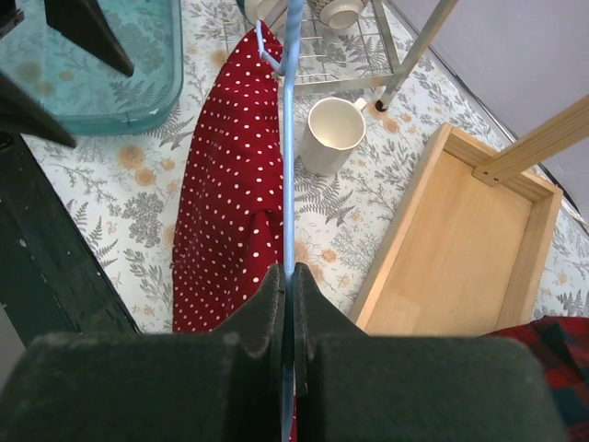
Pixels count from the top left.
pixel column 479, row 65 distance from viewpoint: 69.3 cm
pixel column 27, row 327 z-depth: 46.0 cm
distance camera to pixel column 441, row 122: 67.3 cm
